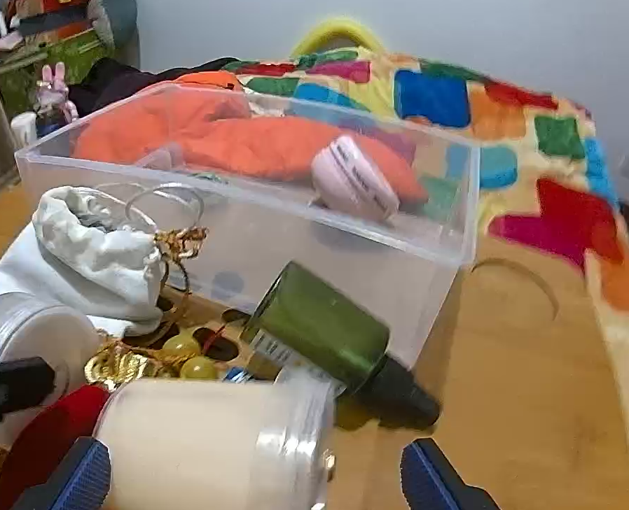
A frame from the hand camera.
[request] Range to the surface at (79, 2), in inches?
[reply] Maybe 55.0 in.
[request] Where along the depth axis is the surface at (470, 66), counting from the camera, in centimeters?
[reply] Roughly 152.4 cm from the viewpoint.
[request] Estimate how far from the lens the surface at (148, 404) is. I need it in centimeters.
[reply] Looks like 11.2 cm.
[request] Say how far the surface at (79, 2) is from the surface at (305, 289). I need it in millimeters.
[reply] Just about 1898 mm.
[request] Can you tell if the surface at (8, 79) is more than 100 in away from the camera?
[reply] No
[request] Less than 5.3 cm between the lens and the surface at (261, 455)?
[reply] No
